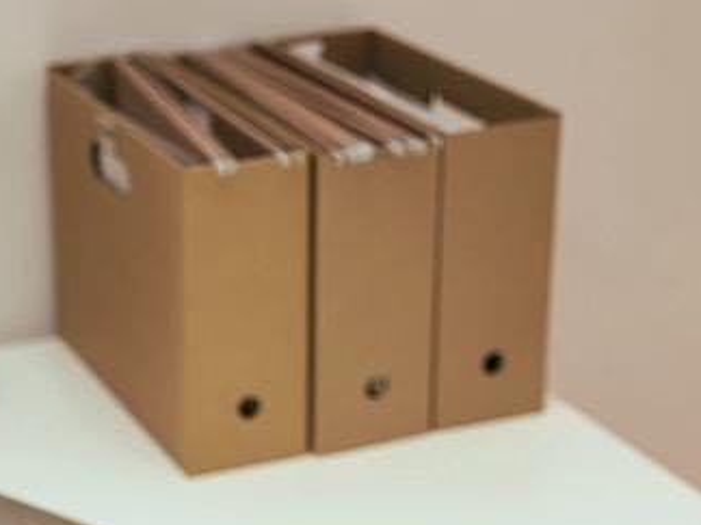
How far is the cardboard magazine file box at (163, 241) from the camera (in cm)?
167.3
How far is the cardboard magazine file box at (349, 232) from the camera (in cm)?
168.2
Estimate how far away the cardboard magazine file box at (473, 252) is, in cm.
171.6
